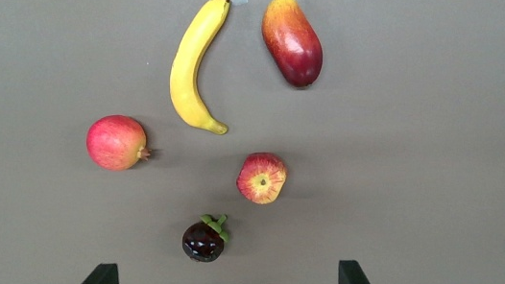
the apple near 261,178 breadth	5.9 centimetres.
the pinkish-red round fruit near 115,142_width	7.6 centimetres.
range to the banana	49.2 centimetres.
